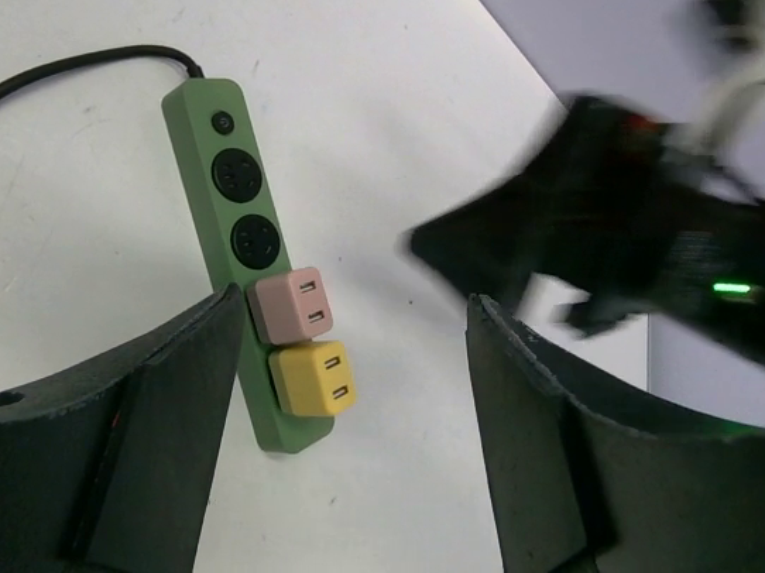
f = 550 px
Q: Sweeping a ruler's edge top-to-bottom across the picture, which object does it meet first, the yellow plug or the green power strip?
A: The green power strip
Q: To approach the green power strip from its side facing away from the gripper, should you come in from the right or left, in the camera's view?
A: Left
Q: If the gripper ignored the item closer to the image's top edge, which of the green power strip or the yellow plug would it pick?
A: The yellow plug
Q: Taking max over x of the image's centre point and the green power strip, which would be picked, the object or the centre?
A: The centre
